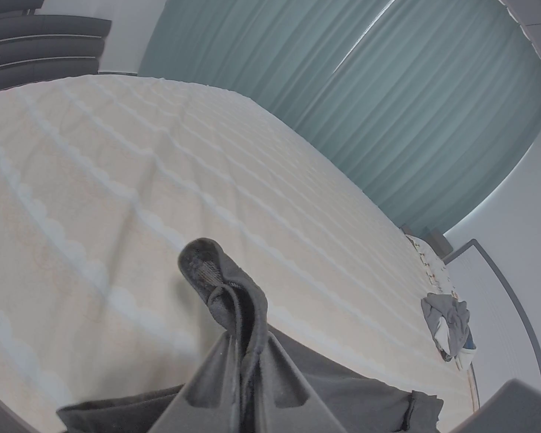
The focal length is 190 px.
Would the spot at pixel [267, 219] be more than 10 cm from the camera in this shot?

yep

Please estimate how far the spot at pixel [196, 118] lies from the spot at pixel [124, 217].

about 33.6 cm

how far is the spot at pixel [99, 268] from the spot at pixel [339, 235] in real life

about 42.3 cm

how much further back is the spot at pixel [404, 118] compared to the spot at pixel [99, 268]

about 111.5 cm

